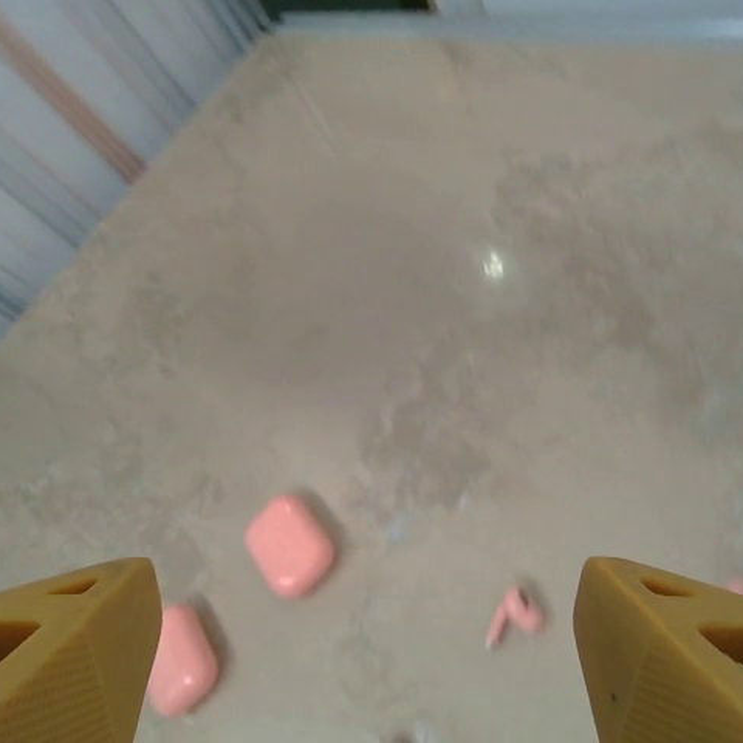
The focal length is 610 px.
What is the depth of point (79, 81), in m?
0.698
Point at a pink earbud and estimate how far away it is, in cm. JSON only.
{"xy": [516, 610], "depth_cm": 29.8}
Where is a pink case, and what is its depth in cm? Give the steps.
Location: (293, 550)
Edges: (262, 512), (316, 584)
Size in pixels = sqrt((316 - 262)^2 + (584 - 512)^2) = 90 px
True size: about 5.7 cm
Depth = focal length * true size / size in pixels = 610 * 5.7 / 90 = 38.6 cm
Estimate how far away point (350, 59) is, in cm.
63.6
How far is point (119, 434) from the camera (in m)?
0.506
